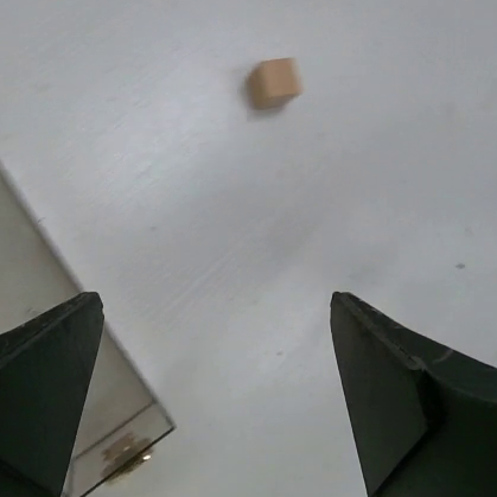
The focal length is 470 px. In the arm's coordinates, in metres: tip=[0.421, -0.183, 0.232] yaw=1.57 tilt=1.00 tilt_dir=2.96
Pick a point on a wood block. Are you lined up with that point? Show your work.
Wood block: pixel (273, 84)
Going straight down, the gripper lands at: (147, 296)
Offset right in the picture ≈ 0.092 m
Offset up in the picture ≈ 0.164 m
Picture right, in the arm's axes = (cos(yaw), sin(yaw)) = (cos(1.57), sin(1.57)) = (0.001, 1.000)
Picture up, in the arm's axes = (-sin(yaw), cos(yaw)) = (-1.000, 0.001)
Move = offset right × picture right + offset up × picture up = 0.092 × (0.001, 1.000) + 0.164 × (-1.000, 0.001) = (-0.164, 0.092) m
Target = tip + move = (0.421, -0.183) + (-0.164, 0.092) = (0.257, -0.091) m
Distance to move = √((-0.164)² + 0.092²) = 0.188 m
Lined up (within 0.02 m)? 0.188 ≥ 0.02, so no
